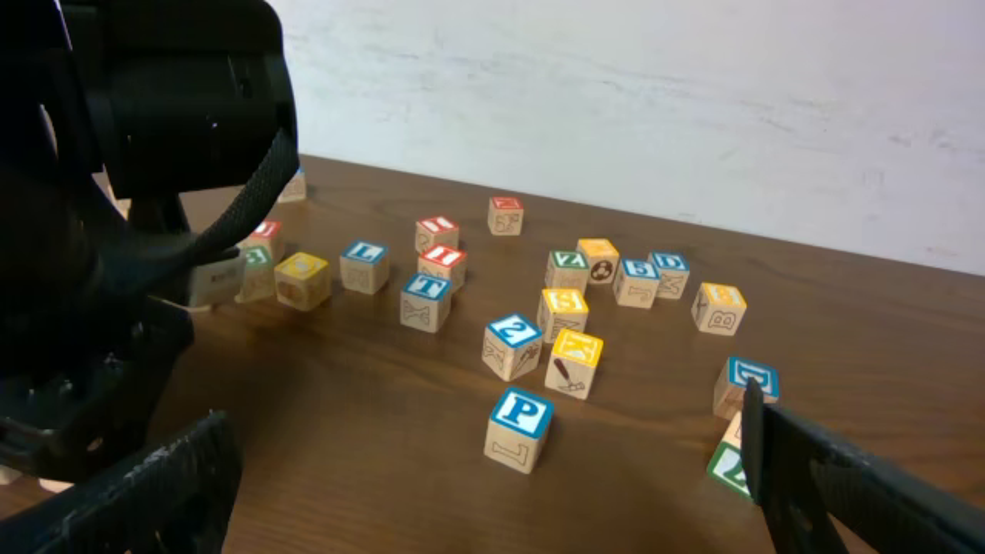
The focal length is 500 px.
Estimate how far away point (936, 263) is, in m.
0.567
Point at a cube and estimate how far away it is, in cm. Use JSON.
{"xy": [525, 410], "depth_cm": 27.8}
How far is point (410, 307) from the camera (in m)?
0.369
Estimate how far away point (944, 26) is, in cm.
46.3
